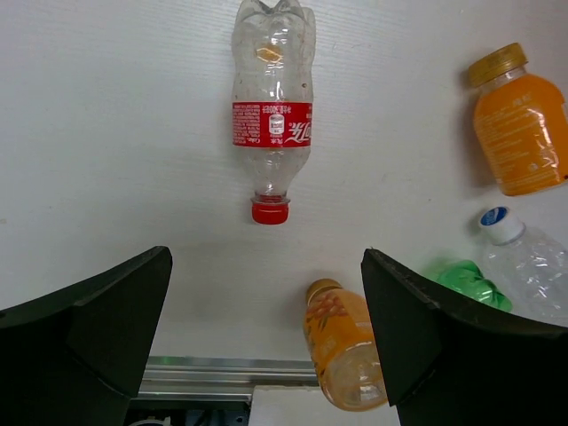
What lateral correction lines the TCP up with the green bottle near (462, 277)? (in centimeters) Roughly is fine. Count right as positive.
+17
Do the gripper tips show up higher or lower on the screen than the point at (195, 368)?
higher
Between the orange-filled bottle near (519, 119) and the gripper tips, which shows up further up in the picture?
the orange-filled bottle near (519, 119)
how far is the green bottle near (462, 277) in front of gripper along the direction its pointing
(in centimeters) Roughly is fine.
7
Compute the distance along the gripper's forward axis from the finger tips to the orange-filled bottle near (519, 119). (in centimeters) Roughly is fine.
15
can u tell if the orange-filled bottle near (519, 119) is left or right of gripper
right
